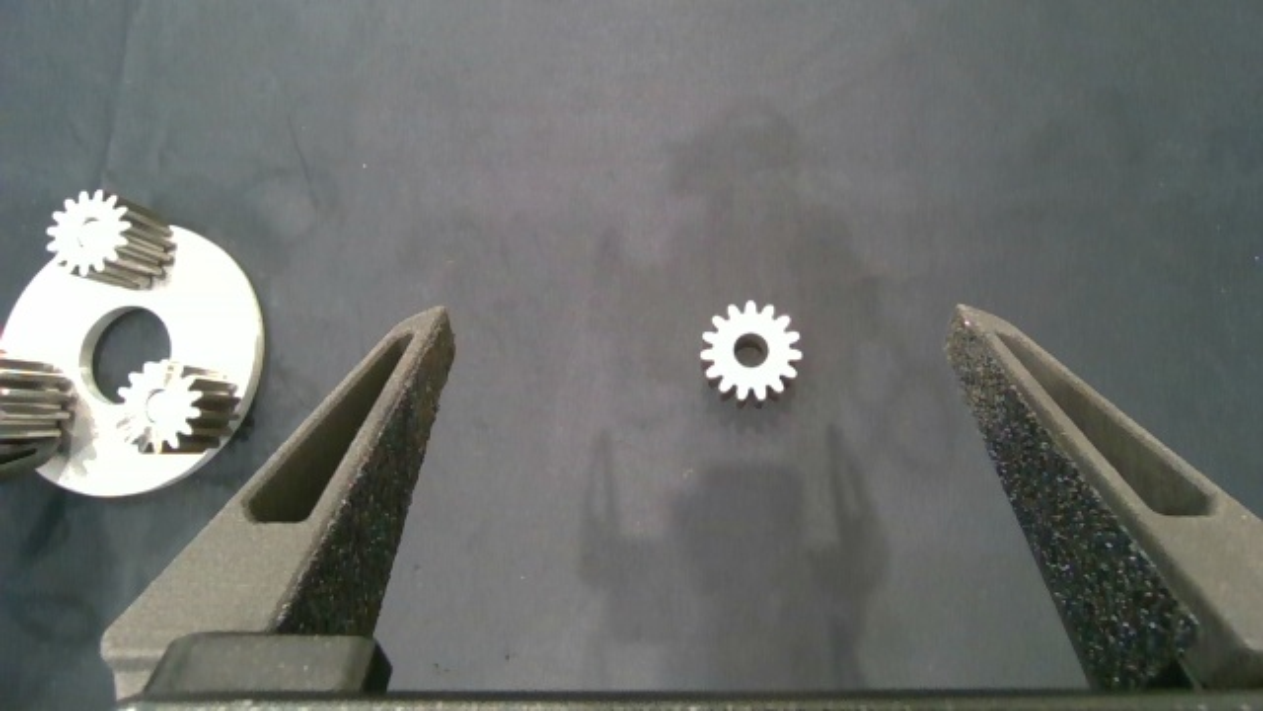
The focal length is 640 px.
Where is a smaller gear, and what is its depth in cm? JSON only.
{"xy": [752, 354], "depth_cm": 28.4}
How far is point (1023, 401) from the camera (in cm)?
9.9
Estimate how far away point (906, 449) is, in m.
0.280
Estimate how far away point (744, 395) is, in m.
0.270
